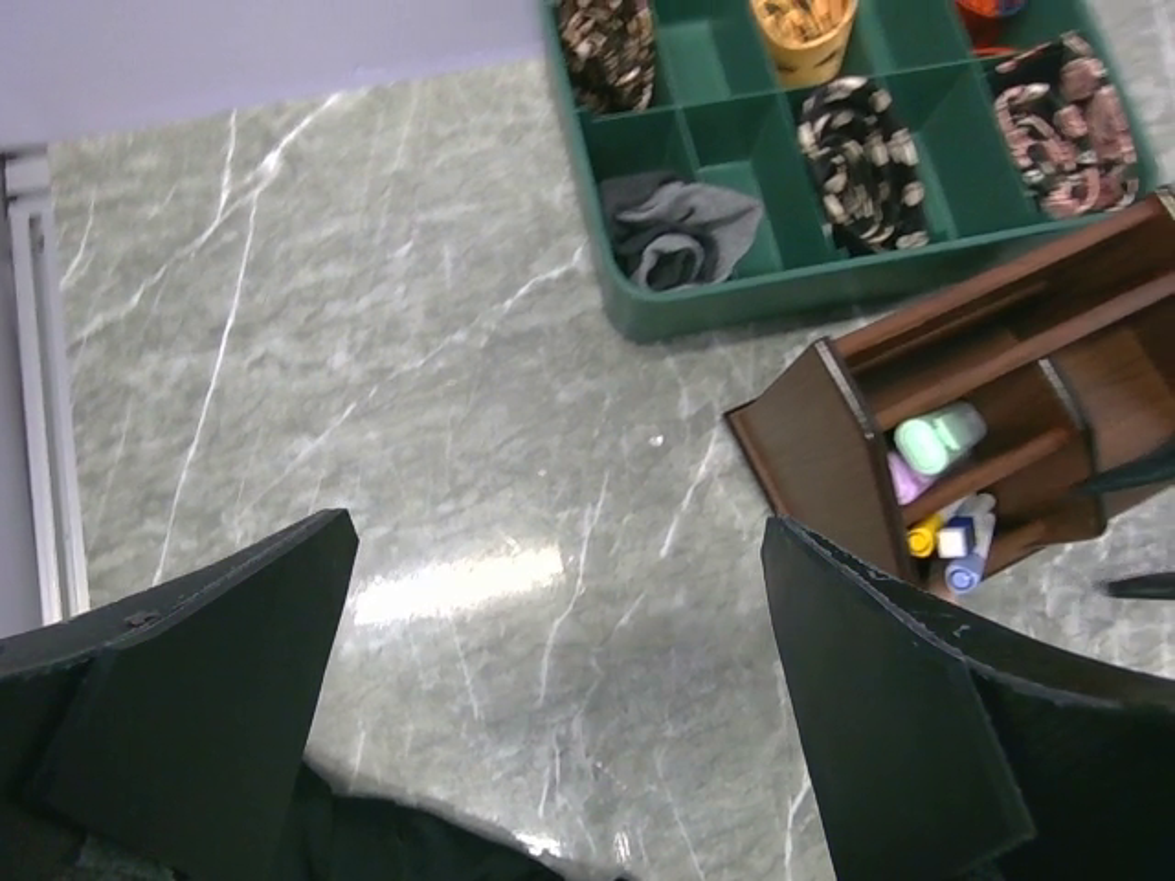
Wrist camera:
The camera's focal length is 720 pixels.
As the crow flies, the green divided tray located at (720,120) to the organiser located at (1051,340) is 216 mm.
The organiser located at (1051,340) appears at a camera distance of 304 mm.
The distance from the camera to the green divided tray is 412 mm.
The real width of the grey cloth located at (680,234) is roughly 53 mm.
